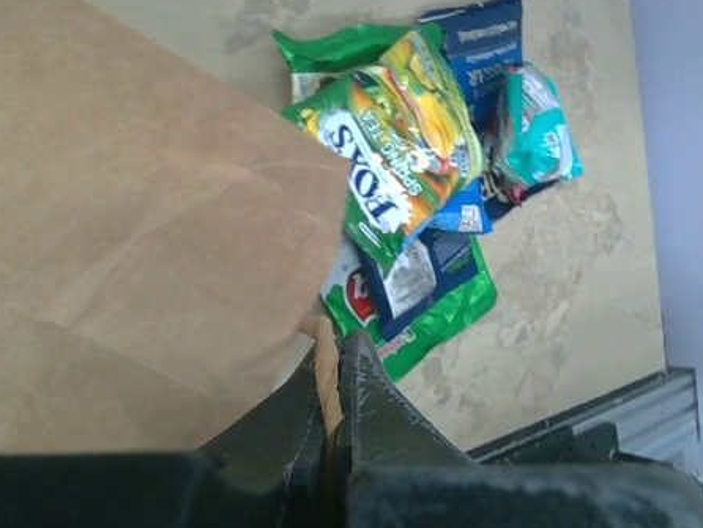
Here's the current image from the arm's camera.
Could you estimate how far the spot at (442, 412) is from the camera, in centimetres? 57.3 cm
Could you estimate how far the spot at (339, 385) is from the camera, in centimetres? 10.6 cm
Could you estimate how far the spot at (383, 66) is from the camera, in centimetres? 44.5 cm
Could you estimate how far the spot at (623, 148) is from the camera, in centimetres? 75.2 cm
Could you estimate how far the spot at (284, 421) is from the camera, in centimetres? 9.1 cm
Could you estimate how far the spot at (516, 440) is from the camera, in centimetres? 62.7 cm
